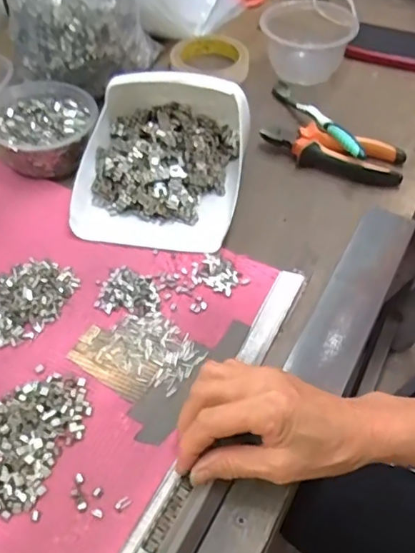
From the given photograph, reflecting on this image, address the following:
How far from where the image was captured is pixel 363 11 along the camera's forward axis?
770 millimetres

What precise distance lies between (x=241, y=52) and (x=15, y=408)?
0.521 metres

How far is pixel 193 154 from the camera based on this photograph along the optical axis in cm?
53.6

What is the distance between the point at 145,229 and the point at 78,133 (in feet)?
0.399

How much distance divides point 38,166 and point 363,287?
13.10 inches

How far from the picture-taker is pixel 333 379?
42.6cm

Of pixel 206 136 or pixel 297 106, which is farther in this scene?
pixel 297 106

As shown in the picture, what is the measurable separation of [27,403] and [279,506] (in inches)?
7.56

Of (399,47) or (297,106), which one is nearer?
(297,106)

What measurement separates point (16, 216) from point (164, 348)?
8.17 inches

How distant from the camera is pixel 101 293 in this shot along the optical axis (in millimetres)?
467

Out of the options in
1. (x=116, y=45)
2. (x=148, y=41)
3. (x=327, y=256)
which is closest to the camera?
(x=327, y=256)

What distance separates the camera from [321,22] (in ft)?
2.484

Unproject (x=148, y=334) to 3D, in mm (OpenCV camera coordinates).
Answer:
(-47, 46, 441)

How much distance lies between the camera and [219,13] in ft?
2.532

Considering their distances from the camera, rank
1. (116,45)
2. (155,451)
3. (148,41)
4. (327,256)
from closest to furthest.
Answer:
(155,451) → (327,256) → (116,45) → (148,41)

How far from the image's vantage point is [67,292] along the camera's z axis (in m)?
0.469

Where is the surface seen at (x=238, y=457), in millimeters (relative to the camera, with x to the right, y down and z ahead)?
(20, 115, 346)

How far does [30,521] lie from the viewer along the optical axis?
0.355 metres

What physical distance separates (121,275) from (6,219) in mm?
132

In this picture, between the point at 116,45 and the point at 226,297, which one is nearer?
the point at 226,297

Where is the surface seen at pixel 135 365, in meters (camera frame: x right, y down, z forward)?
(-0.056, 0.069, 0.426)

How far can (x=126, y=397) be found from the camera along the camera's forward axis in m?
0.411
